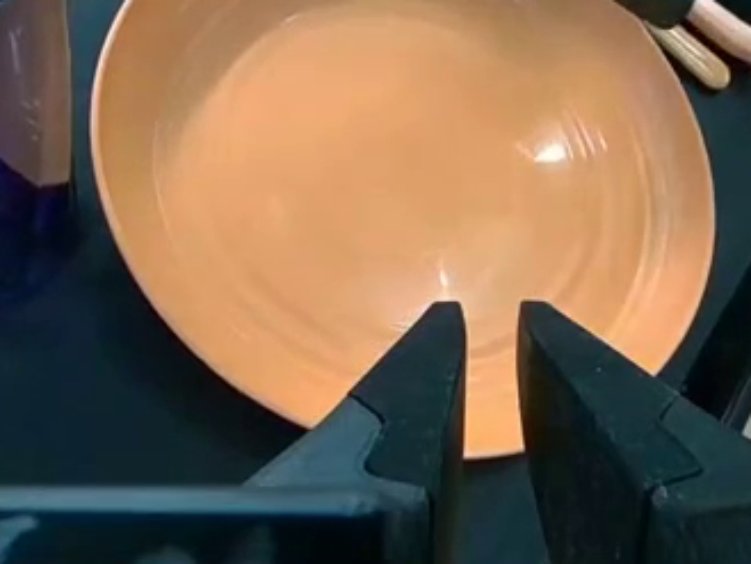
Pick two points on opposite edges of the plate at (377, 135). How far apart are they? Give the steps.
Actual size ≈ 24.6 cm
Opposite edges: (91, 107), (712, 224)
Apparent size = sqrt((712 - 91)^2 + (224 - 107)^2) = 632 px
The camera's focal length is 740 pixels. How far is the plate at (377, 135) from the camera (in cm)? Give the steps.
Distance = focal length * actual size / apparent size = 740 * 24.6 / 632 = 28.8 cm
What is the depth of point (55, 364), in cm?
24.6
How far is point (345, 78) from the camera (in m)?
0.323
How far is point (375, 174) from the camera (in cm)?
30.8
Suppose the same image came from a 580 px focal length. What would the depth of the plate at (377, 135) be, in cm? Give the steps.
Distance = focal length * actual size / apparent size = 580 * 24.6 / 632 = 22.6 cm
